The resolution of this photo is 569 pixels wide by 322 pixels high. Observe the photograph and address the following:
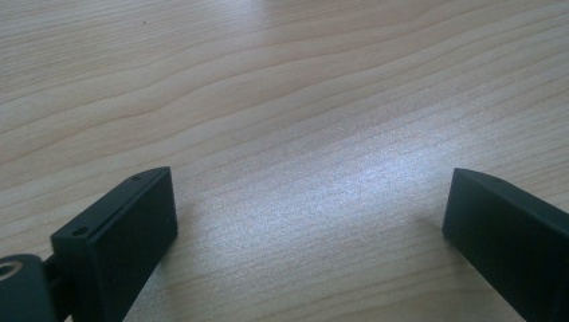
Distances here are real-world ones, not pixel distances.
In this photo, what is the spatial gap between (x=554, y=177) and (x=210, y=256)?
0.129 meters

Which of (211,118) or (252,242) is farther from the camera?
(211,118)

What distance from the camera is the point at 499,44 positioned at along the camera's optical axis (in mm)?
140

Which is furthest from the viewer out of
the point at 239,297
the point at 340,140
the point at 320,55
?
the point at 320,55

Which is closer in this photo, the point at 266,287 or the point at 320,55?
the point at 266,287

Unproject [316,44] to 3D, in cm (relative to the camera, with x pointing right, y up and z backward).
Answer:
(1.6, 5.5, -13.9)

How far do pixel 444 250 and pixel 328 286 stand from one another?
4.2 cm

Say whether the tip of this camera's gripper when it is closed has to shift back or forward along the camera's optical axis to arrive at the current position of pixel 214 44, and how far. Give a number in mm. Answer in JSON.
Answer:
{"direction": "forward", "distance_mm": 27}

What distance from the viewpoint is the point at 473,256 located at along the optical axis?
74mm

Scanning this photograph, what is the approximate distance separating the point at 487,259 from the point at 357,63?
95 millimetres

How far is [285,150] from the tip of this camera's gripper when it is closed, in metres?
0.014

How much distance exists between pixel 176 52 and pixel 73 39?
5.3 cm

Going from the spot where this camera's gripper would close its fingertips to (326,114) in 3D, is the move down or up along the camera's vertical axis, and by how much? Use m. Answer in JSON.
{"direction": "up", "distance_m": 0.026}

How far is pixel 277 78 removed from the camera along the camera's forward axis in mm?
130

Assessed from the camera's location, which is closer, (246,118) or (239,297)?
(239,297)

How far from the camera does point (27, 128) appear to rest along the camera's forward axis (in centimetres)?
11.8

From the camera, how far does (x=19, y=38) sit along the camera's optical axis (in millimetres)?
142

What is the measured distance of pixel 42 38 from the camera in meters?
0.142

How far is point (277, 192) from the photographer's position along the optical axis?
0.348 feet

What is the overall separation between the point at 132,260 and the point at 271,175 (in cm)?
5.6

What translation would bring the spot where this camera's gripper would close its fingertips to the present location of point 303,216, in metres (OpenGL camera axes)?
(-0.003, -0.013, 0.010)

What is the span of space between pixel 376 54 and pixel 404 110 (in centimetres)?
3.3

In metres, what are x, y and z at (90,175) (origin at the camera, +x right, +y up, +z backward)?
(-0.073, -0.006, -0.109)

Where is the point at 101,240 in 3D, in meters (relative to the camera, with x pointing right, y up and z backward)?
(-0.035, -0.016, -0.056)

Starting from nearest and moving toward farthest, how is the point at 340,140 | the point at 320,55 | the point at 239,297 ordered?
the point at 239,297 < the point at 340,140 < the point at 320,55

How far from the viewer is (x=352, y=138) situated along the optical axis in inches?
4.56

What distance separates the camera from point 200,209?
0.103 m
